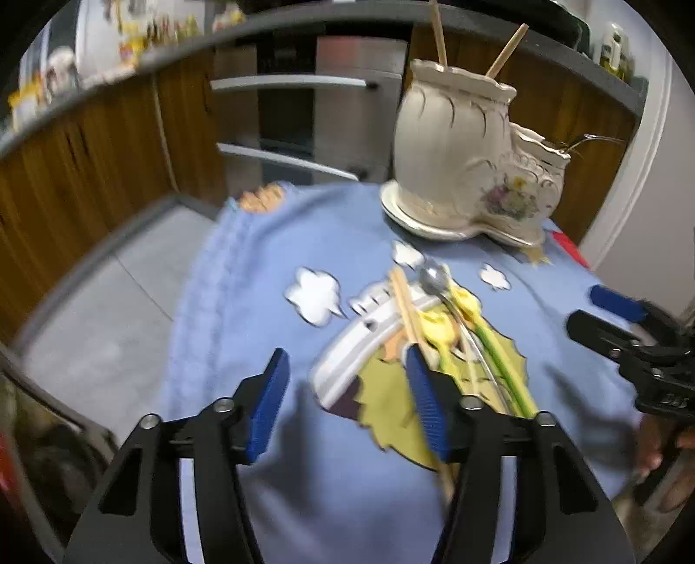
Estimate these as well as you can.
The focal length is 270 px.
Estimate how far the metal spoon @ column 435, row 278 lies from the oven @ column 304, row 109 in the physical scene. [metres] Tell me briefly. About 0.552 m, straight-line.
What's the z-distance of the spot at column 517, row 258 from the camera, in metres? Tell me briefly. About 0.233 m.
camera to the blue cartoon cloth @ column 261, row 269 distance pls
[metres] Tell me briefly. Its depth is about 0.189 m.
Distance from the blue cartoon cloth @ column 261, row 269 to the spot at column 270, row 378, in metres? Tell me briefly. About 0.112 m apart.
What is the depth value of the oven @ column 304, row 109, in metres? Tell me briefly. That's 0.523 m.
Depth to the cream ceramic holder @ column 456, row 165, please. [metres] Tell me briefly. It's about 0.164 m away.
